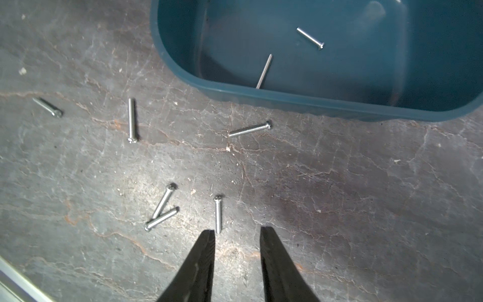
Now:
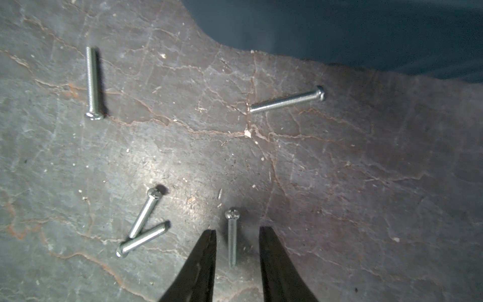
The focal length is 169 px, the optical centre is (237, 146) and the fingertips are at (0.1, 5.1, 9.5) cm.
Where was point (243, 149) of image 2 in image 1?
[225, 159]
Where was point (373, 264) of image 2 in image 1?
[307, 227]
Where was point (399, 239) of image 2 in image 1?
[321, 210]
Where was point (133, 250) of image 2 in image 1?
[154, 228]
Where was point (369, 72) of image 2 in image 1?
[296, 113]
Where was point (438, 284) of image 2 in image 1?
[345, 237]
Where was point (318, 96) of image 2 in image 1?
[267, 126]
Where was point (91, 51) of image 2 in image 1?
[130, 100]
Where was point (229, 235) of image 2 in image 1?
[217, 213]
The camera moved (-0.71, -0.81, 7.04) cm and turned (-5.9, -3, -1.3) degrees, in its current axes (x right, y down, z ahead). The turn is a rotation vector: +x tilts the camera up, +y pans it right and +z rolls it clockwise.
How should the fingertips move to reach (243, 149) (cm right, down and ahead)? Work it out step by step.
Match in image 1: (225, 159)
Lens distortion: small
Without the rotation = (225, 159) rotated by (5.9, 3, 1.3) degrees = (234, 141)
Shift in x = 234 - 243 = -9 px, too small to triangulate
Depth by eye ~ 11.0 cm
Right of the camera = (x - centre x) * depth / focal length = (243 - 237) * 11.0 / 169 = 0.4 cm
Down from the camera = (y - centre y) * depth / focal length = (149 - 146) * 11.0 / 169 = 0.2 cm
From the fingertips = (right, down, depth) - fingertips = (0.4, 0.2, 11.0) - (0.1, 5.1, 9.5) = (0.3, -4.9, 1.5) cm
Between the fingers? no
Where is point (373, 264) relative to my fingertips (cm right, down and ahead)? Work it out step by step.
Match in image 1: (307, 227)
Lens distortion: small
Without the rotation = (307, 227) rotated by (5.9, 3, 1.3) degrees = (313, 210)
Shift in x = 313 - 373 = -60 px
Pixels from centre = 313 - 237 = 76 px
Depth = (focal length * move right - pixels from centre * move ahead) / shift = (169 * (-0.71) - 76 * 7.04) / (-60) = (-119.99 - 535.04) / (-60) = -655.03 / (-60) = 10.9 cm
Right of the camera ~ 8.8 cm
Down from the camera ~ 7.1 cm
From the fingertips = (right, down, depth) - fingertips = (8.8, 7.1, 10.9) - (0.1, 5.1, 9.5) = (8.7, 2.0, 1.4) cm
Between the fingers? no
